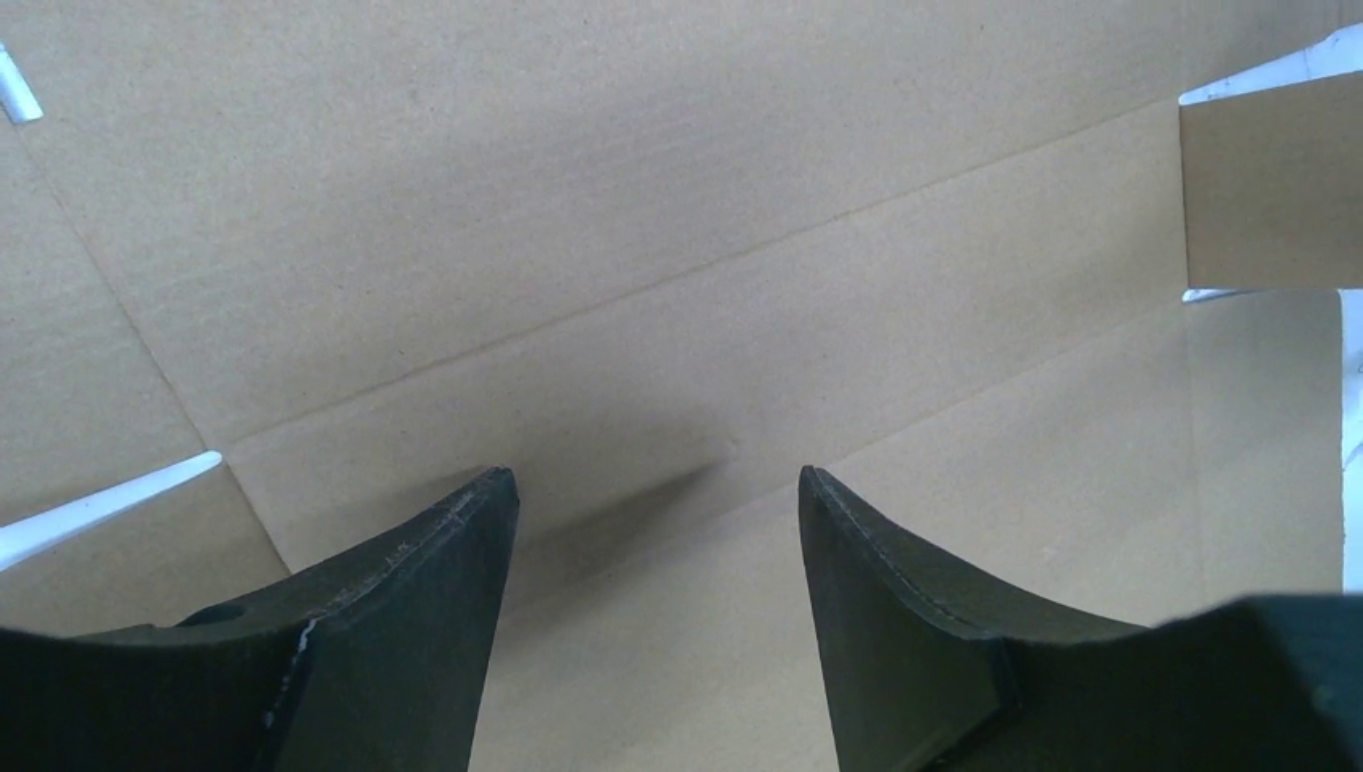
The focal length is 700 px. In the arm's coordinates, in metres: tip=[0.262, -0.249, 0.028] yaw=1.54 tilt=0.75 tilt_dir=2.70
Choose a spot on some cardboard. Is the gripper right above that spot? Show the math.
Cardboard: at (654, 253)
Spot straight below the gripper: (635, 464)
Offset right in the image ≈ 0.005 m
Offset up in the image ≈ 0.048 m
Image right, in the arm's axes = (cos(yaw), sin(yaw)) = (cos(1.54), sin(1.54)) = (0.031, 1.000)
Image up, in the arm's axes = (-sin(yaw), cos(yaw)) = (-1.000, 0.031)
Move = offset right × image right + offset up × image up = 0.005 × (0.031, 1.000) + 0.048 × (-1.000, 0.031) = (-0.048, 0.006) m
Goal = tip + move = (0.262, -0.249) + (-0.048, 0.006) = (0.214, -0.243) m
Length of the move = √((-0.048)² + 0.006²) = 0.048 m
Lined up (within 0.02 m)? 0.048 ≥ 0.02, so no
